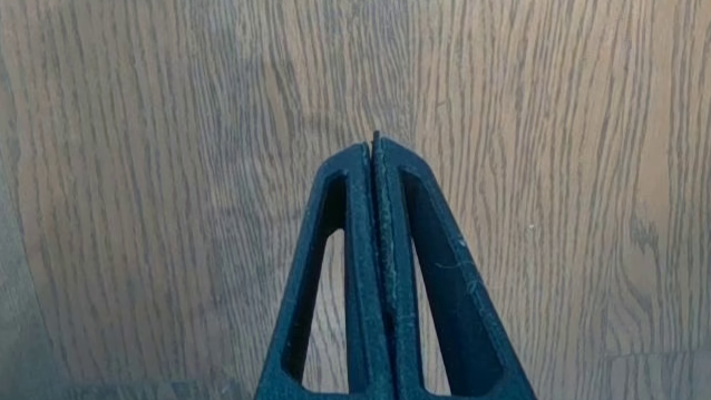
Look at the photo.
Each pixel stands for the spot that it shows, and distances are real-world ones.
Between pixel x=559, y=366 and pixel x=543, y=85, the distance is 19.6 cm.
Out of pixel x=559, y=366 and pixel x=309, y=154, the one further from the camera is pixel x=559, y=366.
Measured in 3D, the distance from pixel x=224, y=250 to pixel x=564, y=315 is 22.6 cm.
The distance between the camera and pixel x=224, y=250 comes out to 45.4 cm.
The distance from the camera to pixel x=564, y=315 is 48.2 cm.
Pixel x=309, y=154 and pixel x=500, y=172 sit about 11.6 cm from each other.
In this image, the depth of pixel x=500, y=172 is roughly 44.1 cm.
